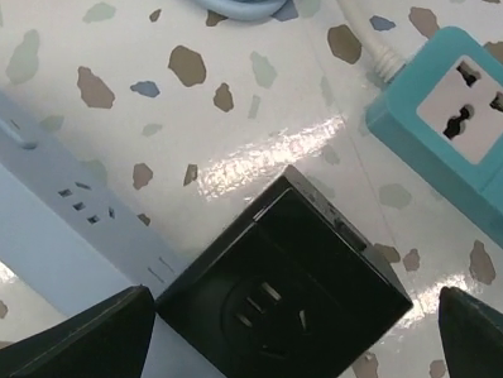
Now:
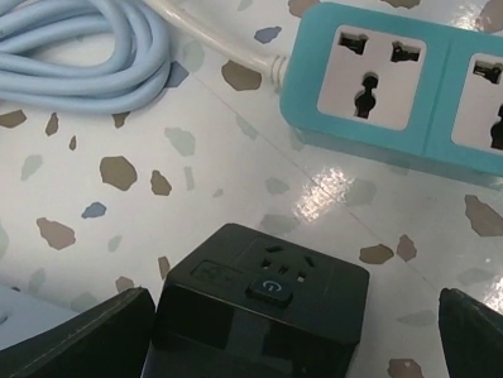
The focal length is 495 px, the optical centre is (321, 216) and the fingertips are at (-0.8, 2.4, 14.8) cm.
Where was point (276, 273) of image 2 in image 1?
[344, 222]
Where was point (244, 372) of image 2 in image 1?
[303, 291]
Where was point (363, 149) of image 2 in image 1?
[424, 163]
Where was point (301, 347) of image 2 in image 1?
[361, 289]
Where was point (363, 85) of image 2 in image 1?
[460, 112]
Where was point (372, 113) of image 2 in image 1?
[456, 138]
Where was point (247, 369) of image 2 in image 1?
[306, 290]
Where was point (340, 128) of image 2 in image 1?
[426, 136]
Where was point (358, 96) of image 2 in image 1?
[452, 118]
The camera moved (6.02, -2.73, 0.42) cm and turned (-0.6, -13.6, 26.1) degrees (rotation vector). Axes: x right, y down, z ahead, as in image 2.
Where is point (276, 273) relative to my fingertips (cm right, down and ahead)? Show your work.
Same point in image 1: (344, 222)
Lens distortion: small
Corrected for the turn = (344, 222) rotated by (0.6, 13.6, -26.1) degrees = (460, 179)
Parallax in x = 460 − 276 = 184 px
Pixels from centre = 460 − 321 = 139 px
Depth = (focal length × move right − pixels from centre × move ahead) / parallax = (495 × 6.02 − 139 × 0.42) / 184 = (2979.9 − 58.38) / 184 = 2921.52 / 184 = 15.9 cm
Right of the camera = (x − centre x) × depth / focal length = (276 − 321) × 15.9 / 495 = -1.4 cm
Down from the camera = (y − centre y) × depth / focal length = (273 − 216) × 15.9 / 495 = 1.8 cm
Offset = (right, down, depth) − fingertips = (-1.4, 1.8, 15.9) − (-0.8, 2.4, 14.8) = (-0.6, -0.6, 1.1) cm
If I closed now, would that point be between the fingertips? maybe
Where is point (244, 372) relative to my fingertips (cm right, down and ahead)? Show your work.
Same point in image 1: (303, 291)
Lens distortion: small
Corrected for the turn = (303, 291) rotated by (0.6, 13.6, -26.1) degrees = (453, 261)
Parallax in x = 453 − 244 = 209 px
Pixels from centre = 453 − 321 = 132 px
Depth = (focal length × move right − pixels from centre × move ahead) / parallax = (495 × 6.02 − 132 × 0.42) / 209 = (2979.9 − 55.44) / 209 = 2924.46 / 209 = 14.0 cm
Right of the camera = (x − centre x) × depth / focal length = (244 − 321) × 14.0 / 495 = -2.2 cm
Down from the camera = (y − centre y) × depth / focal length = (372 − 216) × 14.0 / 495 = 4.4 cm
Offset = (right, down, depth) − fingertips = (-2.2, 4.4, 14.0) − (-0.8, 2.4, 14.8) = (-1.4, 2.0, -0.8) cm
If I closed now, would that point be between the fingertips? yes
